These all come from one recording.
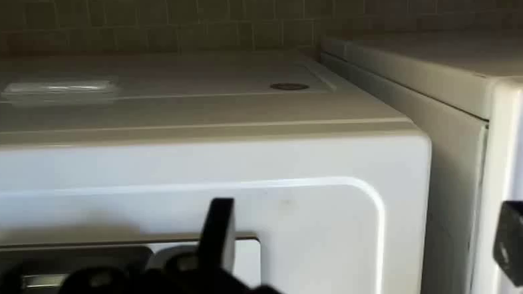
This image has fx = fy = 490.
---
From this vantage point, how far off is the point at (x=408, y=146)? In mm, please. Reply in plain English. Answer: Roughly 388 mm.
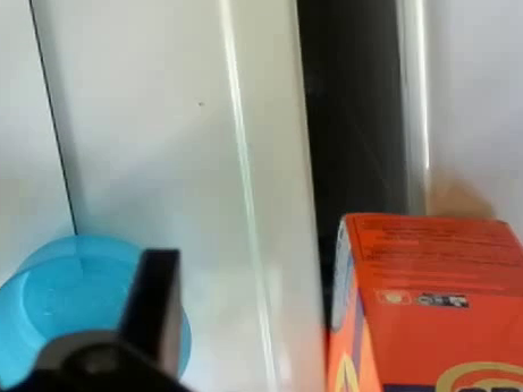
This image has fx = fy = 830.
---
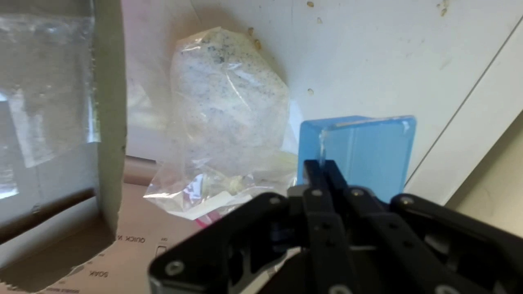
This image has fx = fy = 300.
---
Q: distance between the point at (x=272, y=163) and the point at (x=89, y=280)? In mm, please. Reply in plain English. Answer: About 251 mm.
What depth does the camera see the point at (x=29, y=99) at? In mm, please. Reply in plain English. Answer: The point at (x=29, y=99) sits about 171 mm away.
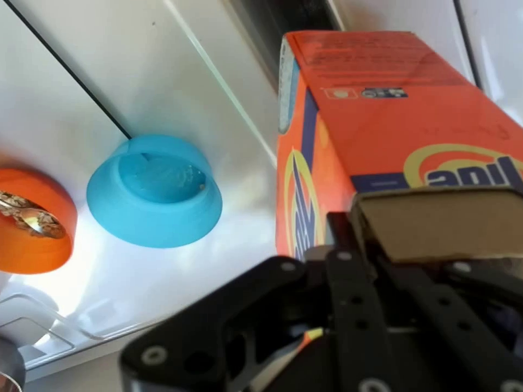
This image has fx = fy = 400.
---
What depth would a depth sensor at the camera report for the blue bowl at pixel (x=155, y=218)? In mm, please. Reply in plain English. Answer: The depth is 422 mm.
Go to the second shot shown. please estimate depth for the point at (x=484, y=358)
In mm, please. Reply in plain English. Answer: The point at (x=484, y=358) sits about 369 mm away.
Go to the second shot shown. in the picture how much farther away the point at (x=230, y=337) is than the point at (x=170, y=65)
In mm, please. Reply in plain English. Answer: It's 73 mm farther away.
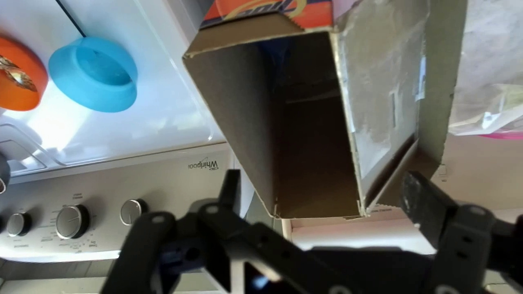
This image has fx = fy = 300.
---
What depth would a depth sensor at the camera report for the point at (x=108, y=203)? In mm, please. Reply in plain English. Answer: The depth is 615 mm.
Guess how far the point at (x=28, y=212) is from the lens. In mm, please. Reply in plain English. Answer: Around 675 mm.
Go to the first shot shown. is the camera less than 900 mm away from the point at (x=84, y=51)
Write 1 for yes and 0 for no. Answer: 0
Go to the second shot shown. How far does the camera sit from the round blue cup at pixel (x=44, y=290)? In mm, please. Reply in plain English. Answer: Roughly 508 mm.
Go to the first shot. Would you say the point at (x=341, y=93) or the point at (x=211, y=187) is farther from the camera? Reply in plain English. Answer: The point at (x=341, y=93) is farther.
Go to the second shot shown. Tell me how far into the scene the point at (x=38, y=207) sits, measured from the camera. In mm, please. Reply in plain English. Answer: 487 mm or so.
